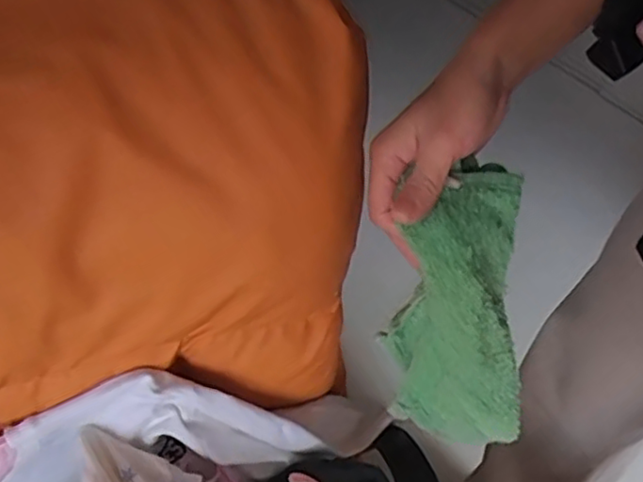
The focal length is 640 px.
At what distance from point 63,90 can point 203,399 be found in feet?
0.944

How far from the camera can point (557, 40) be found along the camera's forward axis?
406 millimetres

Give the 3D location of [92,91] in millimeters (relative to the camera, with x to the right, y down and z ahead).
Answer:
(-159, -104, 448)

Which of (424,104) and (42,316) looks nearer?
(424,104)

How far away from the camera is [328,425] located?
70.1 centimetres

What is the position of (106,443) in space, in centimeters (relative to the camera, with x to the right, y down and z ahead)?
(-18.6, 17.5, 56.2)

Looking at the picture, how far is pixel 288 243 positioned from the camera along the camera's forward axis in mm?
526

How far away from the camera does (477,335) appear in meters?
0.399

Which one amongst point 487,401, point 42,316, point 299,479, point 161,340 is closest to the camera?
point 487,401

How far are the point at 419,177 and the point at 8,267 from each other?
0.294 meters

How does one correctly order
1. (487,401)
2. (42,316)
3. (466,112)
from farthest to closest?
(42,316), (487,401), (466,112)

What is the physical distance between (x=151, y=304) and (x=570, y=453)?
61.0cm

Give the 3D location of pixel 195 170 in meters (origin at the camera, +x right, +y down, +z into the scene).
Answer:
(-0.092, -0.051, 0.469)

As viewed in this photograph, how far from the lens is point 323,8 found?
478mm

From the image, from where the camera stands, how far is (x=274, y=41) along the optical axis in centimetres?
48.3

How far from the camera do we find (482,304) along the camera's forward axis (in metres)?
0.391

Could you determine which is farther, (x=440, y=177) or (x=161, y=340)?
(x=161, y=340)

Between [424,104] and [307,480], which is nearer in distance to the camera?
[424,104]

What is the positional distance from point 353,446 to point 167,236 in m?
0.341

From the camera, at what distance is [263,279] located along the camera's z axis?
0.529m

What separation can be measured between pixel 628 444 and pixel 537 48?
0.574m

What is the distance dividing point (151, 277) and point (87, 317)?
6.6 cm

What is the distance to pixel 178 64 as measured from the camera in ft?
1.532
